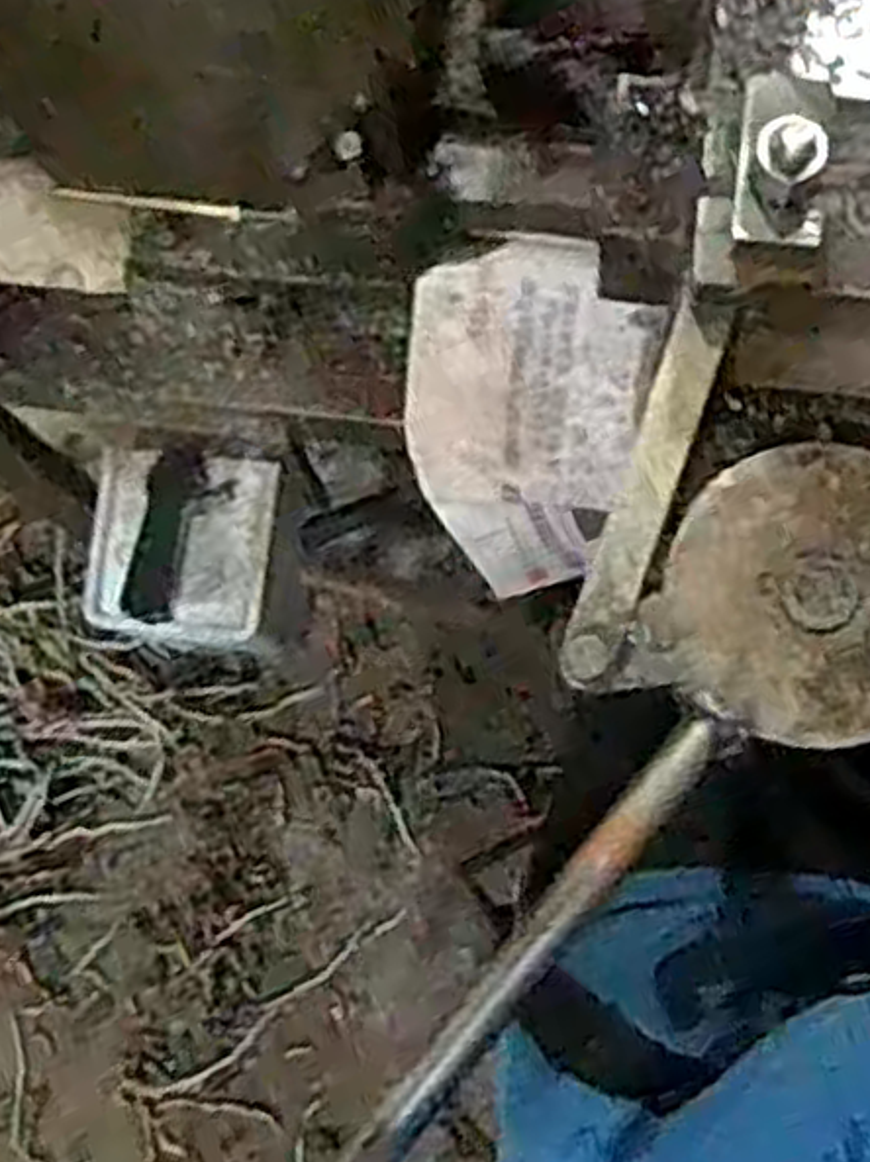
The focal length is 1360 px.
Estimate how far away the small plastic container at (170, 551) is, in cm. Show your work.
Edge pixels: (194, 451), (168, 648)
Physical size ~ 10.0 cm
Size in the image = sqrt((194 - 168)**2 + (648 - 451)**2) = 199 px
Depth = focal length * physical size / size in the image = 1360 * 10.0 / 199 = 68.3 cm
